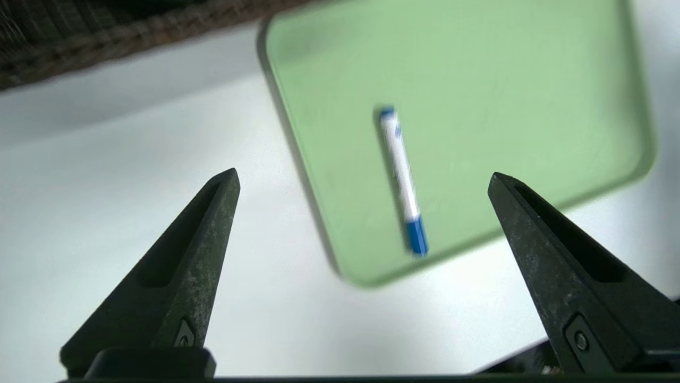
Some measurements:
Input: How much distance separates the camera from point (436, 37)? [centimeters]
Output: about 33.7 cm
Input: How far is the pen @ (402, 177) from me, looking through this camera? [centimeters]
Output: about 32.5 cm
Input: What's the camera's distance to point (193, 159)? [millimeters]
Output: about 306 mm
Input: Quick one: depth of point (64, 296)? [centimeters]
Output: about 29.4 cm
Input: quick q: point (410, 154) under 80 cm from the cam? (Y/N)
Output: Y
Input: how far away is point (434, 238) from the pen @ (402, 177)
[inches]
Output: about 3.0 in
